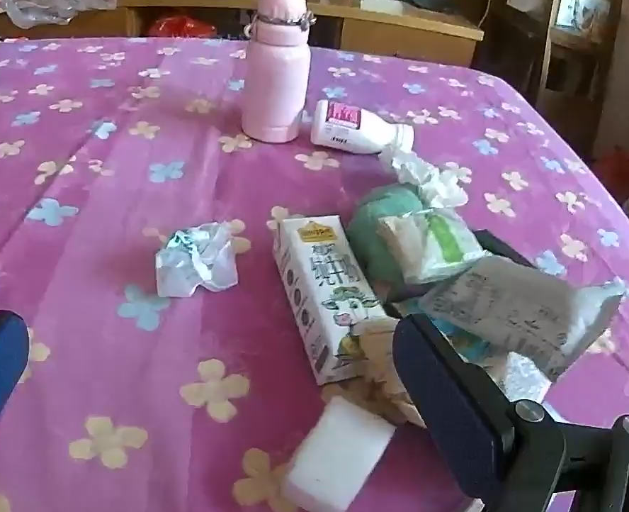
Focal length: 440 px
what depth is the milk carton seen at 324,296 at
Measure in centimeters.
Approximately 26.6 centimeters.

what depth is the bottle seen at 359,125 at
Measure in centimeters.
Approximately 43.7 centimeters.

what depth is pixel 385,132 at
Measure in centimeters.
Approximately 44.9 centimeters.

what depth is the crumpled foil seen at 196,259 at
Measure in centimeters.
Approximately 28.2 centimeters.

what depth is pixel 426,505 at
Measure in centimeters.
Approximately 21.6 centimeters.

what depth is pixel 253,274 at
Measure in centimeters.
Approximately 32.0 centimeters.

